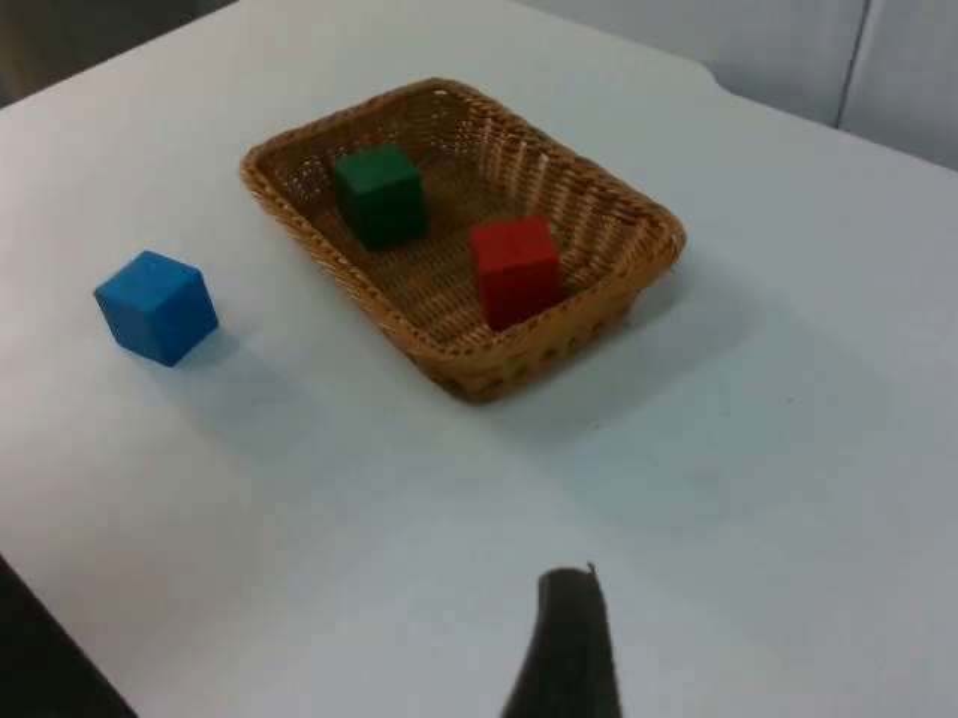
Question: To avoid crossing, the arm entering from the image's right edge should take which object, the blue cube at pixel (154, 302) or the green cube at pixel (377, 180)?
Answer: the green cube

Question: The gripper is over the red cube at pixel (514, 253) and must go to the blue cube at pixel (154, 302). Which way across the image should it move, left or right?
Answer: left

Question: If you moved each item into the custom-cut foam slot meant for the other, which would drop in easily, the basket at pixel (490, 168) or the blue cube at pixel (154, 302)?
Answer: the blue cube

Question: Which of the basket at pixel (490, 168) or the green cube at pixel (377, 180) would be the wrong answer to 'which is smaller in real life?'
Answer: the basket

